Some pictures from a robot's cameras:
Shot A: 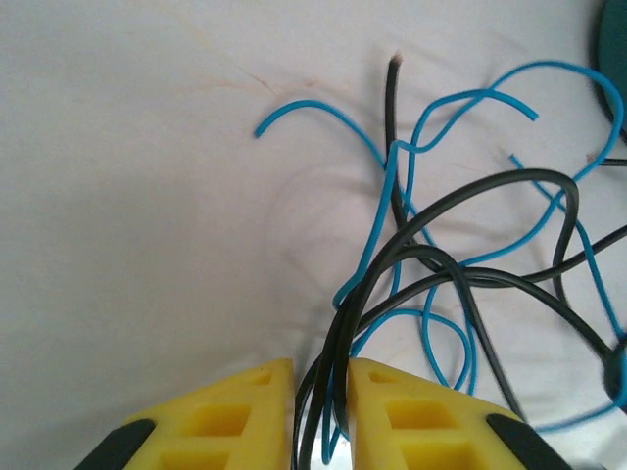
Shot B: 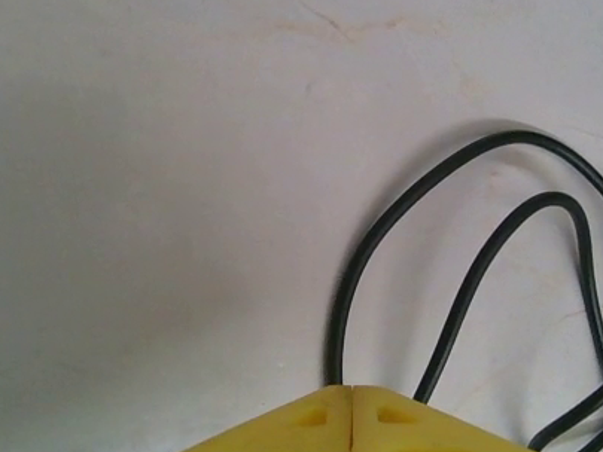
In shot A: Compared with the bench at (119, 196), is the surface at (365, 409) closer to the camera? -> yes
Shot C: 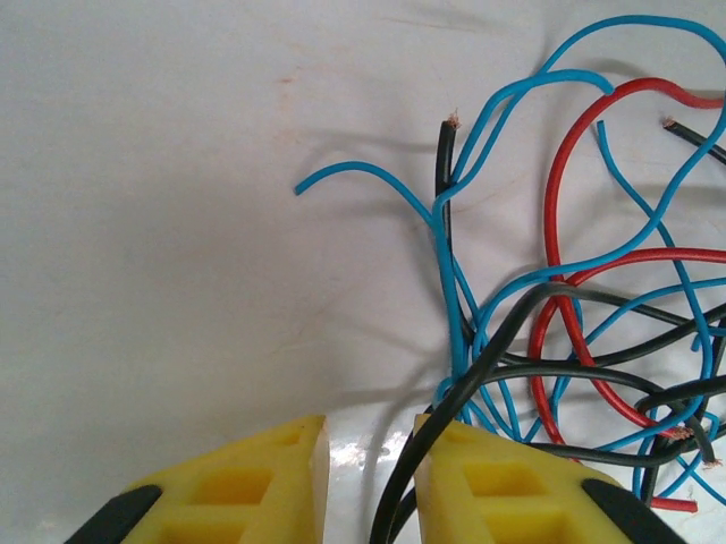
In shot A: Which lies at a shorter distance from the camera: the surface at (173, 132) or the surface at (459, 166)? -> the surface at (173, 132)
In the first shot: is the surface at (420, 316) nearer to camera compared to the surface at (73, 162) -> no
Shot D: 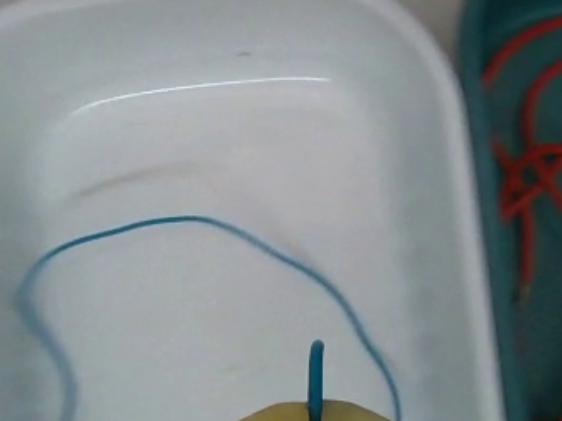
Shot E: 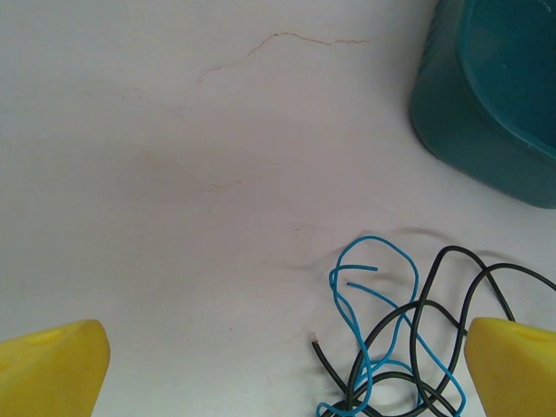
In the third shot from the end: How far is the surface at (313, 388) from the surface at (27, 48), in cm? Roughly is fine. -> 9 centimetres
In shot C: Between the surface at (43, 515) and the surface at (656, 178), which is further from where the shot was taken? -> the surface at (656, 178)
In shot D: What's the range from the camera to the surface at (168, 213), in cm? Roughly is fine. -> 25 centimetres
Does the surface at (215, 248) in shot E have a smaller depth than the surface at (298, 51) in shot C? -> no
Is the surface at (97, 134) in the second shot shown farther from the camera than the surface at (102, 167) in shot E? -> no
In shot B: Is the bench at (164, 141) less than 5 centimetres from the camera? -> no
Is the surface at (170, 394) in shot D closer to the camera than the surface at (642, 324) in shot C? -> no
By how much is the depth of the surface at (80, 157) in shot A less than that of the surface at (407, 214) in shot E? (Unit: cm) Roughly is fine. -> 14 centimetres
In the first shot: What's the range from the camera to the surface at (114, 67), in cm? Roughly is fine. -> 9 centimetres
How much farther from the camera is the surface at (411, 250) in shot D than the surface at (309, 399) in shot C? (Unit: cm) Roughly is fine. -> 13 centimetres
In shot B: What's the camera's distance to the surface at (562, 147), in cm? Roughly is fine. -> 14 centimetres
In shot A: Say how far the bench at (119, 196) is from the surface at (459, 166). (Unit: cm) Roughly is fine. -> 10 centimetres
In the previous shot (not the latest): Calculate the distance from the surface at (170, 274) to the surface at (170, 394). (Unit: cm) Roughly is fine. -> 4 centimetres
